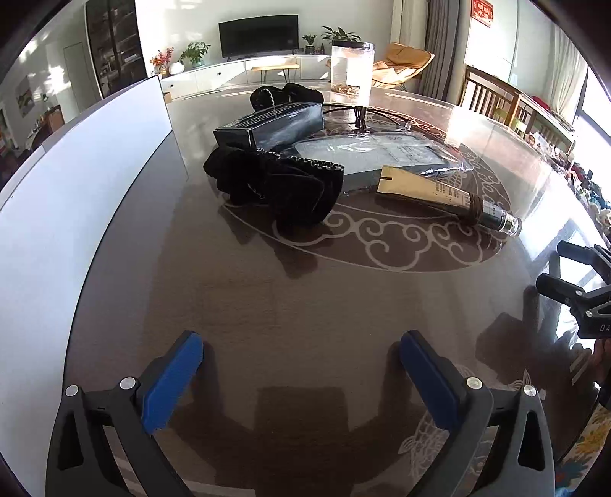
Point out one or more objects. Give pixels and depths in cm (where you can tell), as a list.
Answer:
- white box wall [76, 184]
- round brown table [290, 306]: 12.3 cm

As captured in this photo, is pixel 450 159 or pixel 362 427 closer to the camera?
pixel 362 427

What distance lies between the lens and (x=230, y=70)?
1721 mm

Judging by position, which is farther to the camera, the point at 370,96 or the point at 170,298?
the point at 370,96

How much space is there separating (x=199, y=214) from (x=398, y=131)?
0.827 ft

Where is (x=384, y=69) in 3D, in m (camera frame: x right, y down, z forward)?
(0.608, -1.367, 1.156)

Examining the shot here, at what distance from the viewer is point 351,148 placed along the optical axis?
0.20 m

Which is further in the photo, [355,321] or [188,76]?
[188,76]

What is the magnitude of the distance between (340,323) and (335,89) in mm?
451

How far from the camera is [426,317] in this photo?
4.53 inches

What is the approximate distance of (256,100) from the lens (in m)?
0.24

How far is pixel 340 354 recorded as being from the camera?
0.11 m

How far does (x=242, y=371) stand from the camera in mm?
103

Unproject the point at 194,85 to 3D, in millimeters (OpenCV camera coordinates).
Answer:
(-1139, -1904, 1785)

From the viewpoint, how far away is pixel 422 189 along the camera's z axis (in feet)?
0.52

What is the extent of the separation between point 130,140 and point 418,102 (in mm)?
530

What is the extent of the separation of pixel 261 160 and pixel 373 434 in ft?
0.55

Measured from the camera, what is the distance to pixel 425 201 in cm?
15.6
